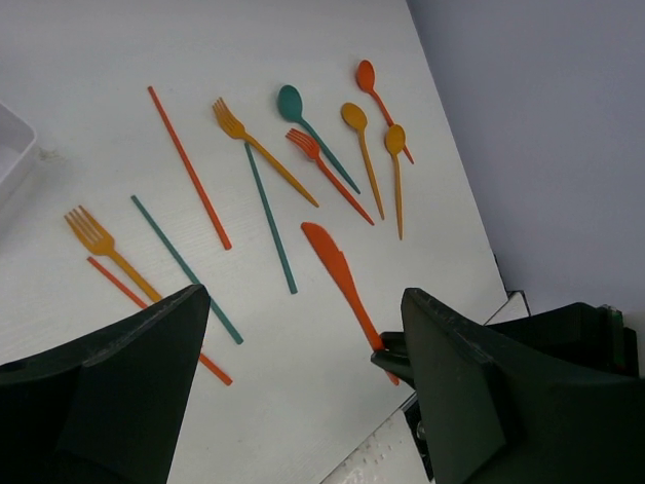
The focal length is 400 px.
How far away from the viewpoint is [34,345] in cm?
32.6

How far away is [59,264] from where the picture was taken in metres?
0.345

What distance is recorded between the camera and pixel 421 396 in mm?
122

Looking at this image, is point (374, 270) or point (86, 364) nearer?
point (86, 364)

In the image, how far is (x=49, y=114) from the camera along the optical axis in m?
0.356

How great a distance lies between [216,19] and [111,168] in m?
0.225

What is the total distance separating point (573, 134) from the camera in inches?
25.09

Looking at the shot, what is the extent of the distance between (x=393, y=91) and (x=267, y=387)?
483mm

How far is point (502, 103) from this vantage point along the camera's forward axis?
69.8 centimetres

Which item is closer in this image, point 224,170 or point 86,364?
point 86,364

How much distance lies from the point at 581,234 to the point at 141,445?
2.498ft

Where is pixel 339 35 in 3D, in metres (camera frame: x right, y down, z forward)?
(0.025, -0.302, 0.589)

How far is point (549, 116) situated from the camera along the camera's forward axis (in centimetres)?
65.3

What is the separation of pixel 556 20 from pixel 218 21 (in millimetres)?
496

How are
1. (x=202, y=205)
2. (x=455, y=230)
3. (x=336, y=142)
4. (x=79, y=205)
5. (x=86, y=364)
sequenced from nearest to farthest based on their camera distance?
(x=86, y=364), (x=79, y=205), (x=202, y=205), (x=336, y=142), (x=455, y=230)

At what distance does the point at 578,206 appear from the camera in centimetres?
66.8

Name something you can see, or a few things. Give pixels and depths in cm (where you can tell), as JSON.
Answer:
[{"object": "held knife", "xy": [340, 264]}, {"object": "teal spoon", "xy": [293, 101], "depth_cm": 50.9}]

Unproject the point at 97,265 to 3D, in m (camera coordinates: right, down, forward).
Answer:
(-0.205, 0.022, 0.361)
